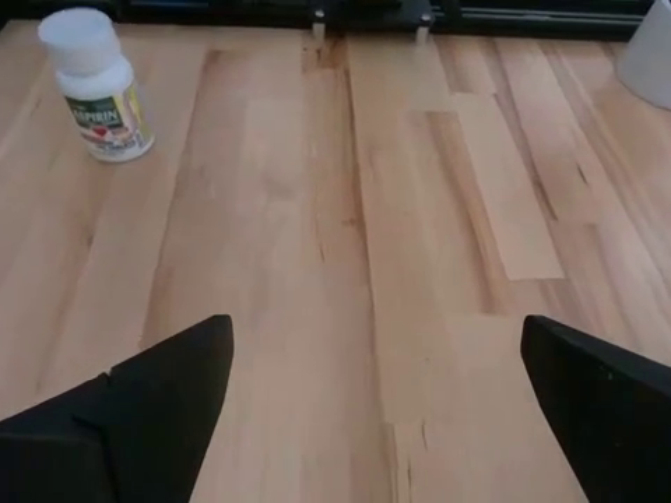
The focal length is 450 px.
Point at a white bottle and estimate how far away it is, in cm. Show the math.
Location: (94, 70)
Endpoints: (65, 98), (132, 69)
Size in pixels = sqrt((132 - 65)^2 + (98 - 69)^2) = 73 px
Actual size: about 4.7 cm
Distance = focal length * actual size / size in pixels = 450 * 4.7 / 73 = 29.0 cm
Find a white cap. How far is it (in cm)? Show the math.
Location: (78, 35)
Endpoints: (49, 53), (112, 28)
Size in pixels = sqrt((112 - 49)^2 + (53 - 28)^2) = 68 px
Actual size: about 4.0 cm
Distance = focal length * actual size / size in pixels = 450 * 4.0 / 68 = 26.5 cm
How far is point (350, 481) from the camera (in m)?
0.227
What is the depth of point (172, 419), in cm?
7.6
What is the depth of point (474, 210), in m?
0.339
